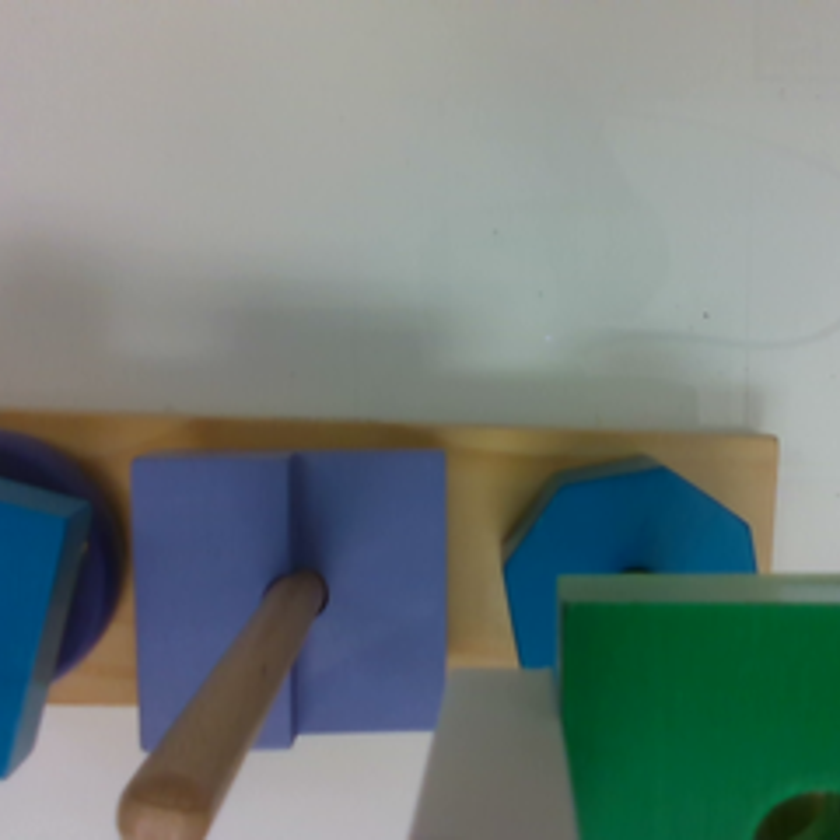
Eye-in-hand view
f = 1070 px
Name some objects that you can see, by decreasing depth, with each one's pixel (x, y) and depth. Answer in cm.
- blue block: [638, 516], 28.9 cm
- blue block: [369, 523], 28.7 cm
- purple square block: [211, 533], 27.6 cm
- blue block: [211, 533], 27.6 cm

